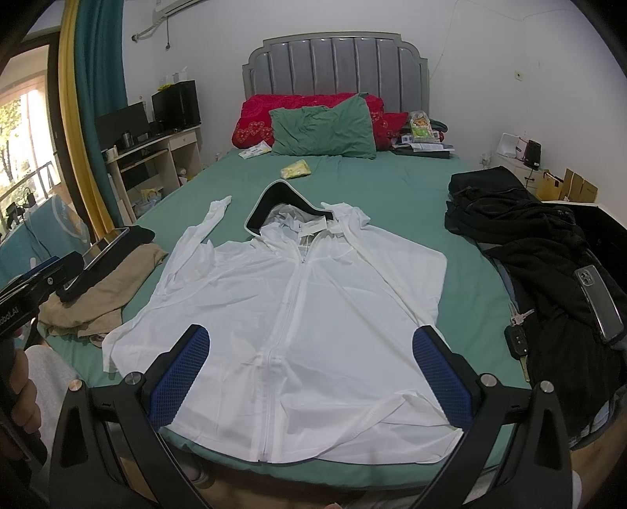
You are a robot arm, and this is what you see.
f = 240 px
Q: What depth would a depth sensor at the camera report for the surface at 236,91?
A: about 158.2 cm
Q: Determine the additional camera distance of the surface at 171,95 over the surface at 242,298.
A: about 96.2 cm
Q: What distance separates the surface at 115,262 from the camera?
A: about 43.6 cm
